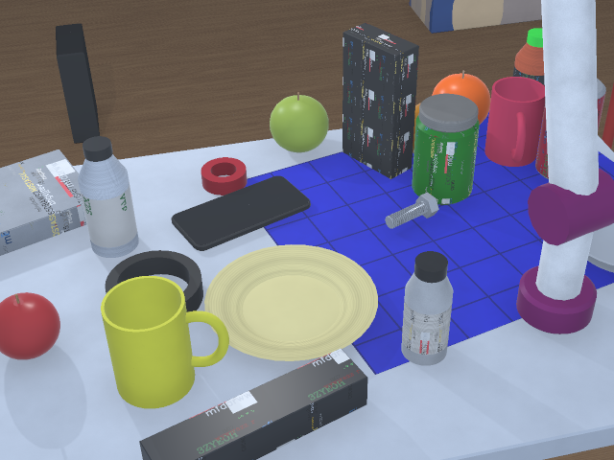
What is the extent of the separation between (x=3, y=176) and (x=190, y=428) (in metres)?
0.482

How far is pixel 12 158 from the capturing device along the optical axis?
8.381 ft

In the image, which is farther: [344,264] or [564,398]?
[344,264]

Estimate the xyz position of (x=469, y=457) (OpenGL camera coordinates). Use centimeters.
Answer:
(14.2, -19.9, -80.1)

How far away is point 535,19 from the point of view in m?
3.189

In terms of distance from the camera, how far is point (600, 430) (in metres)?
0.822

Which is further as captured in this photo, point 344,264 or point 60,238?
point 60,238

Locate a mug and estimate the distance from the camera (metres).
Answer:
(156, 351), 0.807 metres

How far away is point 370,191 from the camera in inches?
44.05

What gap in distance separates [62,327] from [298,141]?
1.264ft

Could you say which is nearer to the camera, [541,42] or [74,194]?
[74,194]

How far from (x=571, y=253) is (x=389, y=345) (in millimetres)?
197

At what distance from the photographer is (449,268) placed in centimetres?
100.0

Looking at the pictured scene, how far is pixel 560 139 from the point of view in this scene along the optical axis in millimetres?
817

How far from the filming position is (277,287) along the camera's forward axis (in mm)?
975

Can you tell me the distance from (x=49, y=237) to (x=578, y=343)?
595mm

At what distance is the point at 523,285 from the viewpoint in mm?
924

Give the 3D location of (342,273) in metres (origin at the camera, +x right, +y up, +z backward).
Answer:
(0.038, -0.047, -0.979)
